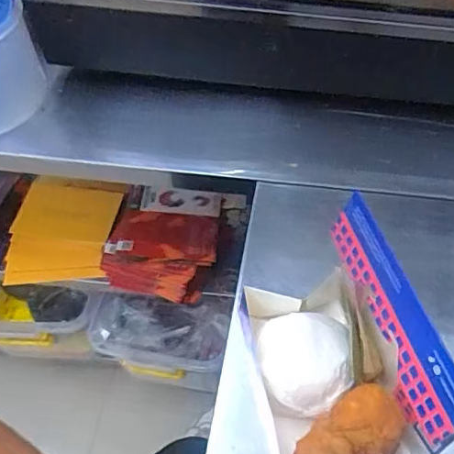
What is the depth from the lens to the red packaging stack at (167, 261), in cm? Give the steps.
Opposite edges: (102, 255), (216, 255)
Actual size across the line of sight: about 19.9 cm
Apparent size = 216 - 102 = 114 px
Focal length: about 520 px
Depth = focal length * actual size / apparent size = 520 * 19.9 / 114 = 90.8 cm
